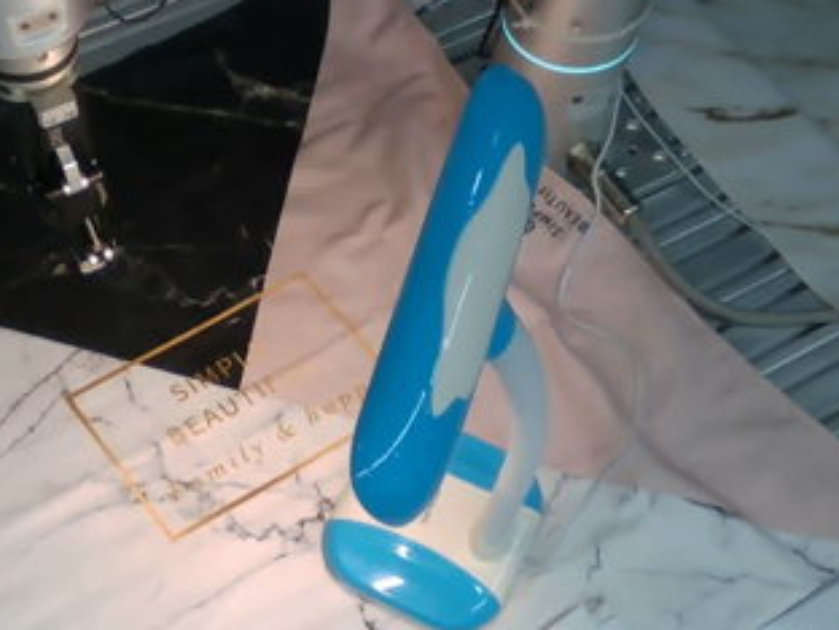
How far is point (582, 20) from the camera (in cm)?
105.3
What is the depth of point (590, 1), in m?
1.034
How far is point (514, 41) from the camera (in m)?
1.118
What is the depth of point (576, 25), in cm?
105.9
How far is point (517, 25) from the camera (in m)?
1.103
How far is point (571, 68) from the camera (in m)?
1.103
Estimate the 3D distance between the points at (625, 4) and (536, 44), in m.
0.086
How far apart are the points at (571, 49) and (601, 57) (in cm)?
3.1
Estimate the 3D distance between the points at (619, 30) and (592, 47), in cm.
2.6
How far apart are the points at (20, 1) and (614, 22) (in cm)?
55.5
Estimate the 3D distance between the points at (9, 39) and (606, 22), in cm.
54.4
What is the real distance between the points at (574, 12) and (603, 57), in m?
0.068
